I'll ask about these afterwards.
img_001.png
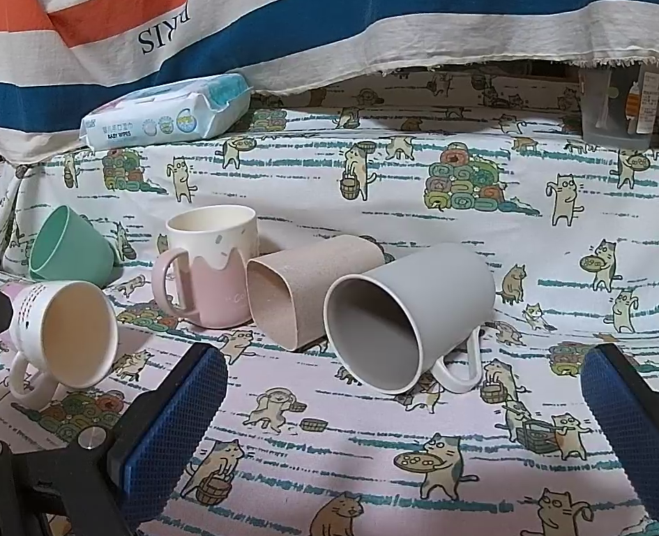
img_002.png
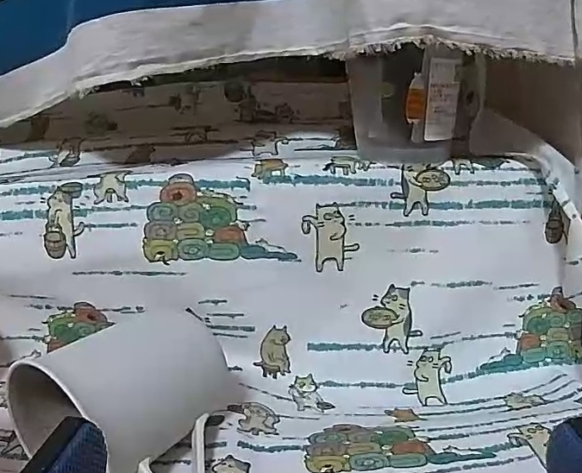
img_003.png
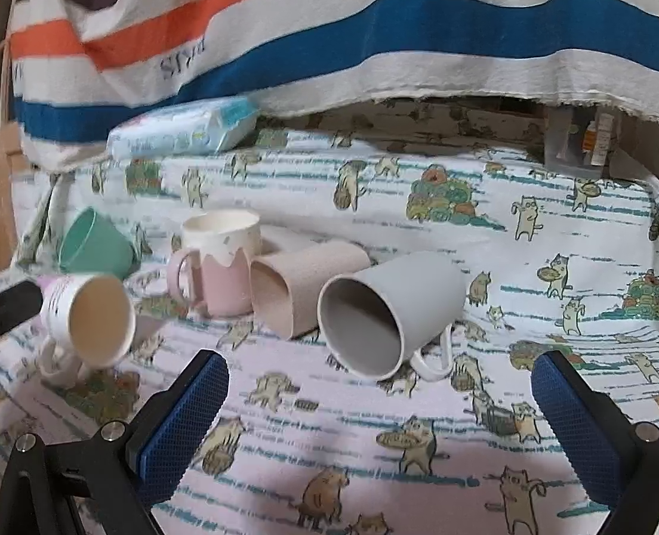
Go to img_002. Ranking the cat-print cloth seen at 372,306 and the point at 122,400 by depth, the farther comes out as the cat-print cloth seen at 372,306.
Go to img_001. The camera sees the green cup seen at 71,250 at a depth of 43.9 cm.
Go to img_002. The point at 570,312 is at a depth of 39.8 cm.
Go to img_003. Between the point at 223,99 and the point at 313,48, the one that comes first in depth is the point at 313,48.
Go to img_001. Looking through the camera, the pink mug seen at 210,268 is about 34.5 cm away.
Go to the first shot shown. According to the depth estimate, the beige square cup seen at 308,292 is 31.9 cm from the camera.
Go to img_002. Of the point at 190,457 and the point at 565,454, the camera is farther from the point at 190,457.
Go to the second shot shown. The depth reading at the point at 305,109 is 52.2 cm.
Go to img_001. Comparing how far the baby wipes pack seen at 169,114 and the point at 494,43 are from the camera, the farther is the baby wipes pack seen at 169,114.
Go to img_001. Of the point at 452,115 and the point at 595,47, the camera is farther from the point at 452,115.
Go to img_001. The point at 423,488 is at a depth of 20.0 cm.
